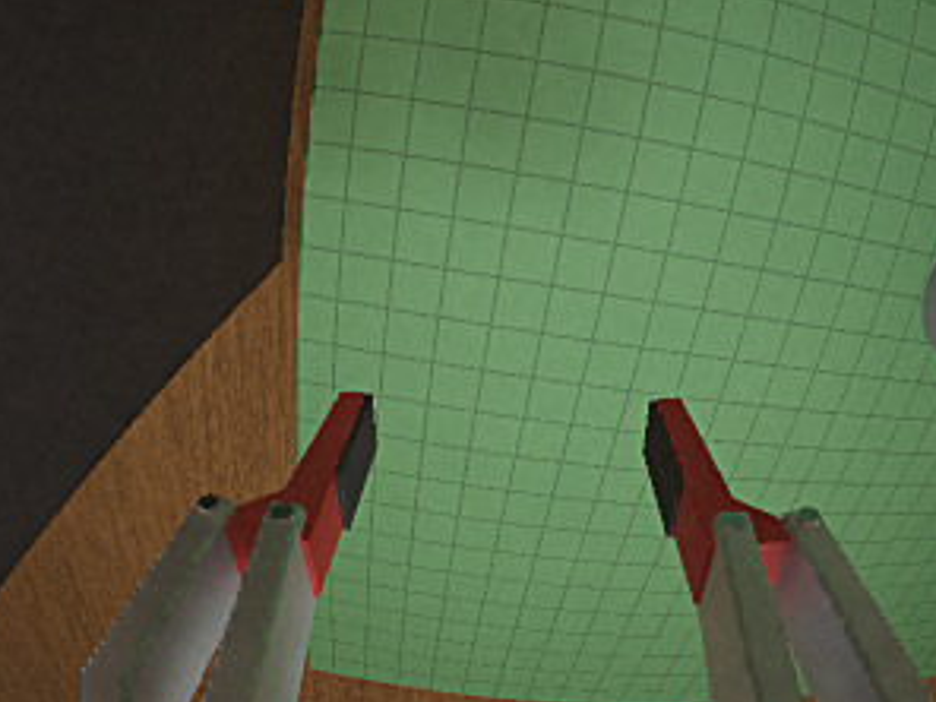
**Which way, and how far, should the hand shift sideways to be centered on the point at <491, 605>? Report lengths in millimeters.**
Left 15 millimeters

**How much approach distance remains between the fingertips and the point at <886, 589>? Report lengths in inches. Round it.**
6 inches

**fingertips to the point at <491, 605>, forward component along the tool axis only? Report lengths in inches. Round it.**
6 inches

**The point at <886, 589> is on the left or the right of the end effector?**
Right

